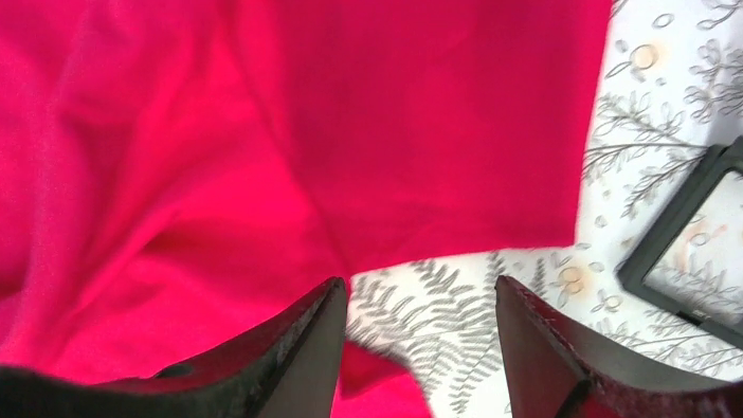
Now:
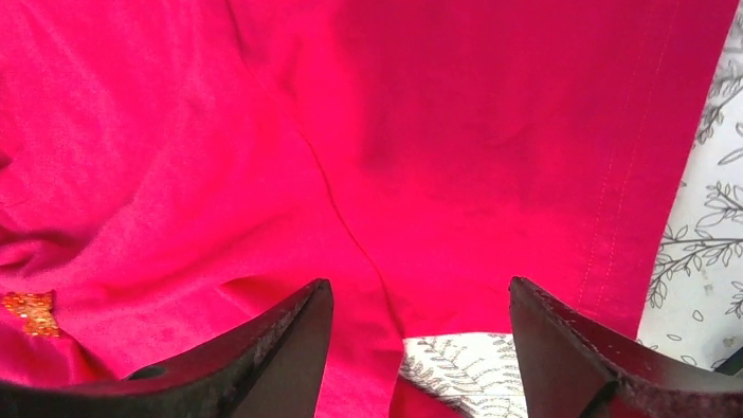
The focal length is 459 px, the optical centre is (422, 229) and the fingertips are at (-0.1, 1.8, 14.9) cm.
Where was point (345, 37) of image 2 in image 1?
out of view
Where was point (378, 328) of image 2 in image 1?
[322, 267]
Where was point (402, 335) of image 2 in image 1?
[350, 272]
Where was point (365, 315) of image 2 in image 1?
[307, 255]
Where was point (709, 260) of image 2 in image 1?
[605, 167]
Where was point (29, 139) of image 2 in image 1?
out of view
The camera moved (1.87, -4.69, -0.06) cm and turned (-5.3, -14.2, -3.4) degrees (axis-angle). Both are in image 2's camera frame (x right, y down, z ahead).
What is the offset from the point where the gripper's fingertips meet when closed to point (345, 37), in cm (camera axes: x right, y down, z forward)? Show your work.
Match in image 1: out of view, so can't triangulate
Estimated depth ≈ 16.6 cm
Right of the camera = (x − centre x) × depth ÷ focal length = (345 − 422) × 16.6 ÷ 459 = -2.8 cm
Down from the camera = (y − centre y) × depth ÷ focal length = (37 − 229) × 16.6 ÷ 459 = -6.9 cm
Offset = (right, down, depth) − fingertips = (-2.8, -6.9, 16.6) − (-0.1, 1.8, 14.9) = (-2.7, -8.7, 1.7) cm
If I closed now, would that point be between the fingertips? no
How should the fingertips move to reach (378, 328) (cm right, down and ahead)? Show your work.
Match in image 1: (322, 267)
Lens distortion: small
Corrected for the turn = (322, 267) rotated by (5.3, 14.2, 3.4) degrees = (437, 221)
Parallax in y = 221 − 328 = -107 px
Pixels from centre = 221 − 229 = -8 px
Depth = (focal length × move down − pixels from centre × move ahead) ÷ parallax = (459 × (-4.69) − (-8) × (-0.06)) ÷ (-107) = (-2152.71 − 0.48) ÷ (-107) = -2153.19 ÷ (-107) = 20.1 cm
Right of the camera = (x − centre x) × depth ÷ focal length = (378 − 422) × 20.1 ÷ 459 = -1.9 cm
Down from the camera = (y − centre y) × depth ÷ focal length = (328 − 229) × 20.1 ÷ 459 = 4.3 cm
Offset = (right, down, depth) − fingertips = (-1.9, 4.3, 20.1) − (-0.1, 1.8, 14.9) = (-1.8, 2.5, 5.2) cm
If I closed now, would that point be between the fingertips? no
